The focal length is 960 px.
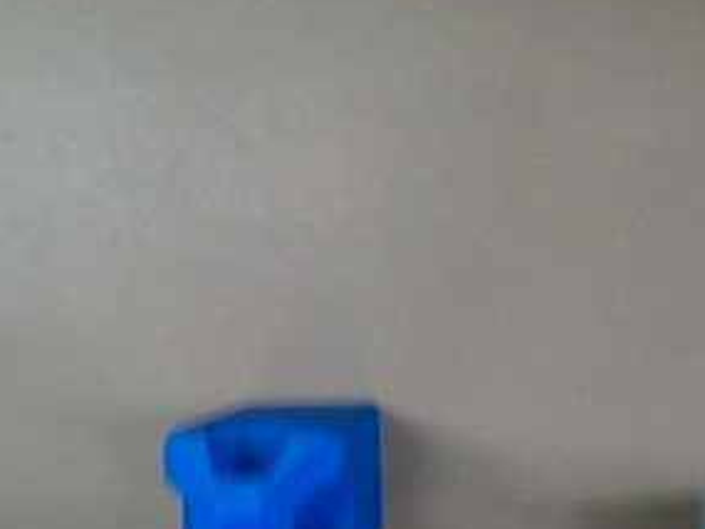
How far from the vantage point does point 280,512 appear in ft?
0.752

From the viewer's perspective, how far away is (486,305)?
1.012 feet

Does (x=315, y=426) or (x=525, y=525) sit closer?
(x=315, y=426)

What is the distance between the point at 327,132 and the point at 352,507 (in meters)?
0.128

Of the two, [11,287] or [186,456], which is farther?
[11,287]

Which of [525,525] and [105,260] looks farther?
[105,260]

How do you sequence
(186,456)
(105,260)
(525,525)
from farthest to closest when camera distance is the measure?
(105,260) → (525,525) → (186,456)

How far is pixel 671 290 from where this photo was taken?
301 millimetres

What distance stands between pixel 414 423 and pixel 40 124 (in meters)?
0.160

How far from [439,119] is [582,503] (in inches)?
5.23

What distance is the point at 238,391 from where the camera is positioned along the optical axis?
0.318 m

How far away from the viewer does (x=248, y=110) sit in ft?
1.057

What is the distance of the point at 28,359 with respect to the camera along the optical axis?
1.073ft

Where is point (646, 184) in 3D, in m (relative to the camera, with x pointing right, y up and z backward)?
(0.094, 0.025, -0.304)

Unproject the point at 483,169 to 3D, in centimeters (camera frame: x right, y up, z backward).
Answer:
(4.3, 3.0, -31.1)

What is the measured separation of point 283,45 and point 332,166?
0.140 ft

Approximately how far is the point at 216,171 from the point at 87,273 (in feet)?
0.181

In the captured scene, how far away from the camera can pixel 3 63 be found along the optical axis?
33.4 cm

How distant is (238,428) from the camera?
24.7 cm

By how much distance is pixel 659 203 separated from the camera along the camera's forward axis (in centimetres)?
30.3

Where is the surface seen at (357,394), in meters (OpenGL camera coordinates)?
(0.002, -0.043, -0.312)

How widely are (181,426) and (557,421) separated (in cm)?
12.5

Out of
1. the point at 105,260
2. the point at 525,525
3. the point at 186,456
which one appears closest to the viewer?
the point at 186,456
